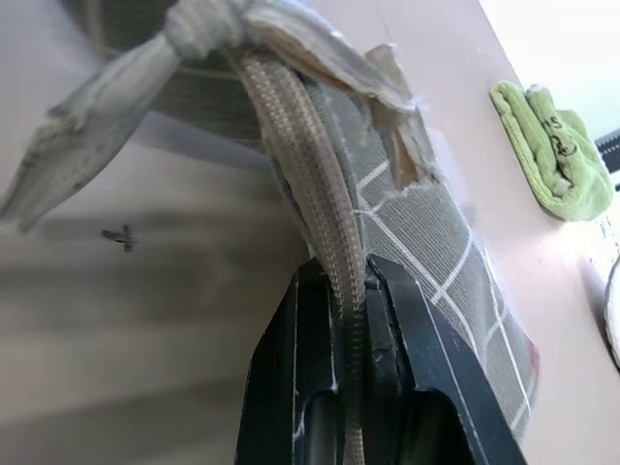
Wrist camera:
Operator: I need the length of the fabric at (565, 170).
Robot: Approximately 5.5 in.
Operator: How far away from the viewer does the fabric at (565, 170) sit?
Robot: Approximately 13.8 in.
